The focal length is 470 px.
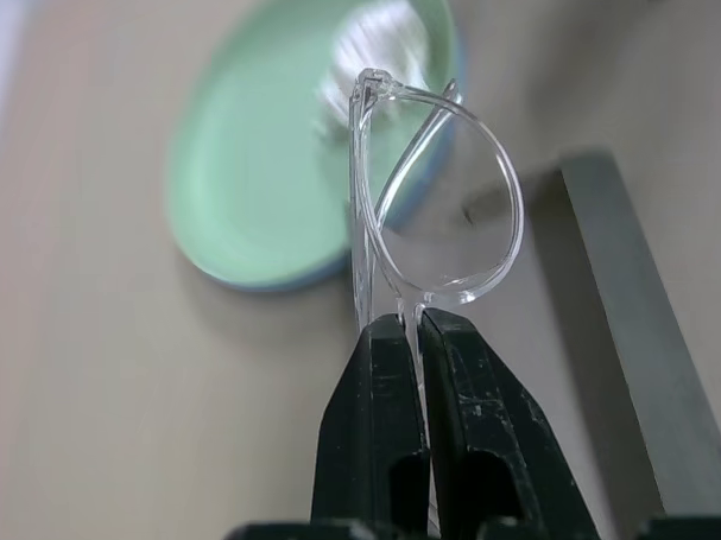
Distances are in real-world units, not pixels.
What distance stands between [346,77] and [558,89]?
0.108m

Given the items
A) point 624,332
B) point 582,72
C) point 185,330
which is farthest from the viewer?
point 185,330

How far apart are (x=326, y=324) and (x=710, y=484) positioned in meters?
0.146

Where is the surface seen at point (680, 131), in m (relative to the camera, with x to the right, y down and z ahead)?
(0.113, -0.049, 0.163)

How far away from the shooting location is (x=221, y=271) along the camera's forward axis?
248mm

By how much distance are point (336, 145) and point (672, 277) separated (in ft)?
0.531

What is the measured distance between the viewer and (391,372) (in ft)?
0.242

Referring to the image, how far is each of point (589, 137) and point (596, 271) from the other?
0.061m

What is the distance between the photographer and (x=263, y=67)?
29.5cm

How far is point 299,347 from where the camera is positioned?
0.218 m

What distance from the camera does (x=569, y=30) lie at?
197mm

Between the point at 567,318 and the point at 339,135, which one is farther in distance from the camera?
the point at 339,135

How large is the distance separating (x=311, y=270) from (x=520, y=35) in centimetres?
14.1

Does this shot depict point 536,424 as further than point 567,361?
No

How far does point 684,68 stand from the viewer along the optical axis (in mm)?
169

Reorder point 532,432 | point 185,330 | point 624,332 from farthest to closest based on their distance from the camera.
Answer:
1. point 185,330
2. point 624,332
3. point 532,432

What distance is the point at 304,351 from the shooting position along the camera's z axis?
0.709ft

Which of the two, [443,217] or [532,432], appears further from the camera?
[443,217]

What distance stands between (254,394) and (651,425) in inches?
6.46

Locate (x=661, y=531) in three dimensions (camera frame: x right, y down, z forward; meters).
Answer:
(0.033, 0.028, 0.050)

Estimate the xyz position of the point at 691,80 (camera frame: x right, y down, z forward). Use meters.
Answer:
(0.120, -0.069, 0.167)

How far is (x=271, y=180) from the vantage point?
26.7cm

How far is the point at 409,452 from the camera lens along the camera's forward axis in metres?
0.061
